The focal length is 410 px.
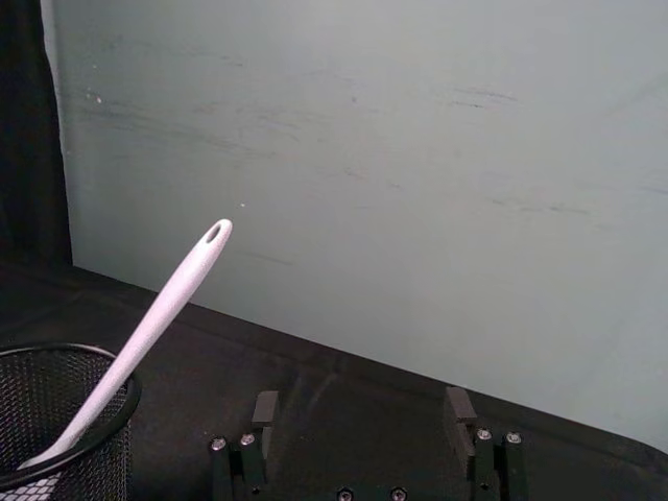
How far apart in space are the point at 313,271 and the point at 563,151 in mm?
440

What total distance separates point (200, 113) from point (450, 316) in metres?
0.564

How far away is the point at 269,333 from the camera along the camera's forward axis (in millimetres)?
432

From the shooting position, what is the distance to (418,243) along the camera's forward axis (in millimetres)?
681

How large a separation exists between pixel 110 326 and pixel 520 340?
0.605 metres

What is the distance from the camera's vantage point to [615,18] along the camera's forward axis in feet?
1.693

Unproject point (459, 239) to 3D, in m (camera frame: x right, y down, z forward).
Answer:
(0.202, -0.019, 0.659)

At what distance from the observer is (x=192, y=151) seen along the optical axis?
75.2cm

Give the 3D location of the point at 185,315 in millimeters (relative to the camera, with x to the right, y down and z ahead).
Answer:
(-158, 69, 438)

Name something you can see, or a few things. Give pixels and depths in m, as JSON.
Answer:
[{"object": "spoon", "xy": [168, 303], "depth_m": 0.189}]

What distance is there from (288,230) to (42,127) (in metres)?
0.515

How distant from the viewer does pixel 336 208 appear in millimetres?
704

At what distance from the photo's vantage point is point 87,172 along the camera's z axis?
0.838 meters

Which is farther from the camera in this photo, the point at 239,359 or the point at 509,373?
the point at 509,373

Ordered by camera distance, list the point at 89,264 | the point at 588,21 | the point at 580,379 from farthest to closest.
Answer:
the point at 89,264, the point at 580,379, the point at 588,21

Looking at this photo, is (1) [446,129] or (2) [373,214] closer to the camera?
(1) [446,129]

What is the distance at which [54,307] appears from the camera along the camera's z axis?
16.44 inches

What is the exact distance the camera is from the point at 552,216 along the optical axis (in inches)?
23.95
